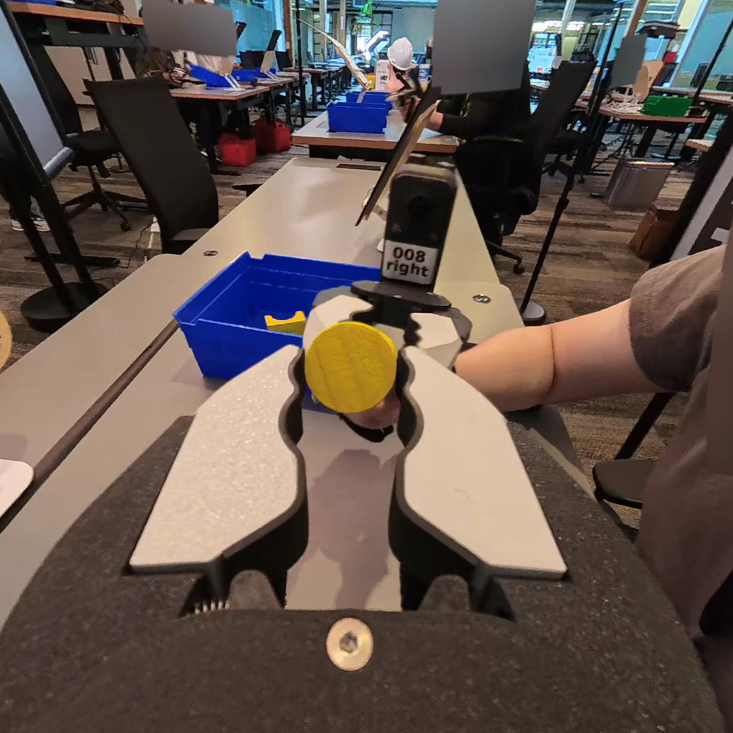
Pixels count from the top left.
How much extra distance from the camera does the grey table located at [95, 387] have compared with the yellow cylinder block located at [350, 365]? Tell me briefly.

Around 37.2 cm deeper.

Is pixel [195, 186] nearer the camera than the blue bin located at [238, 313] is? Return a boolean.

False

Now find how far the yellow cylinder block located at [350, 365] is from the grey table located at [95, 387]. Tell me briefly.

Somewhere around 51.4 cm.

I want to know how far pixel [285, 307] is from the camera. Tell me briefly.

About 65.9 cm from the camera.

Tell me the distance from the camera to pixel [165, 177]. Answer in a sentence.

It's roughly 126.8 cm from the lens.

How far is pixel [333, 400] from where the picture was taken? Answer in a sentence.

The camera is 12.7 cm from pixel [333, 400].

distance from camera to pixel [469, 219]? Tell me briefly.

122.3 cm or so.

What's the camera's distance to pixel [262, 368]? Tell me briefly.

Approximately 11.1 cm.

